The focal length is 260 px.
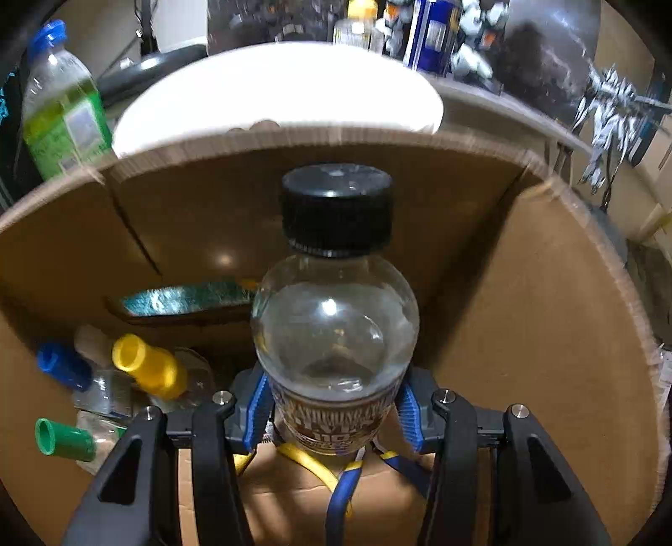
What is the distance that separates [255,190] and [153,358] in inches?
3.36

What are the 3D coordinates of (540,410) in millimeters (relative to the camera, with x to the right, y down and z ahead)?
(77, 48, 65)

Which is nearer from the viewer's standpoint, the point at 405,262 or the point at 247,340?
the point at 405,262

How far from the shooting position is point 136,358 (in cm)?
8.1

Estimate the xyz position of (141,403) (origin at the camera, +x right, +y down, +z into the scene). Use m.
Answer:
(-0.137, 0.086, 0.130)

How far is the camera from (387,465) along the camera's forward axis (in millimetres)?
131

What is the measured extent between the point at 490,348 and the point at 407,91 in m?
0.138

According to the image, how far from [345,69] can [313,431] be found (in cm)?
19.6

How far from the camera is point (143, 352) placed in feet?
0.271

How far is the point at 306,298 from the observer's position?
0.064 metres

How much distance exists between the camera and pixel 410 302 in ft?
0.235

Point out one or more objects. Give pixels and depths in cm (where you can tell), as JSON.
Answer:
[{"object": "clear glass solvent bottle", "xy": [334, 332]}, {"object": "open cardboard box", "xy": [525, 294], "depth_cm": 7.7}]

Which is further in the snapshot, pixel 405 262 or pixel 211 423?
pixel 405 262

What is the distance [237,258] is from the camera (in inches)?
3.21

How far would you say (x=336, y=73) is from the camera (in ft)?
0.427

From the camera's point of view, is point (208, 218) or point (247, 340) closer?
point (208, 218)

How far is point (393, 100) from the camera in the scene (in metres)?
0.117

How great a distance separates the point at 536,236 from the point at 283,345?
8.8 cm
